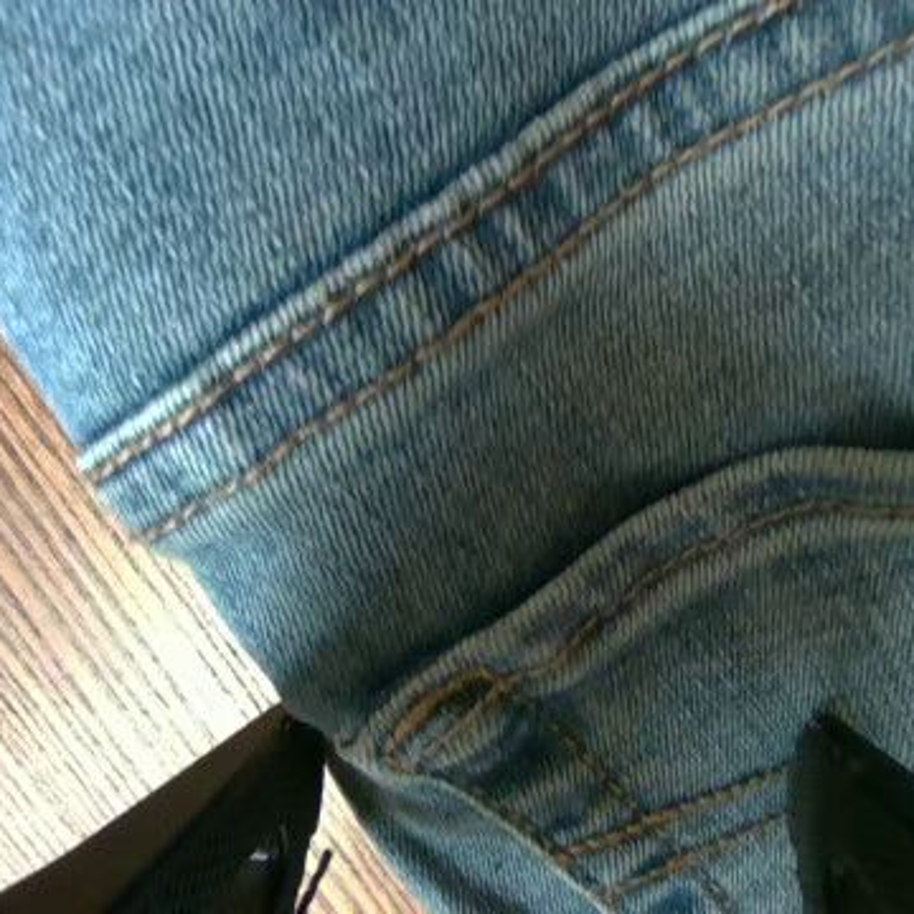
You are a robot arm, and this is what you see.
Q1. Can you tell me the distance from the gripper's fingers to the jeans at (702,371)?
Options: 232 mm | 136 mm | 80 mm | 47 mm
A1. 47 mm

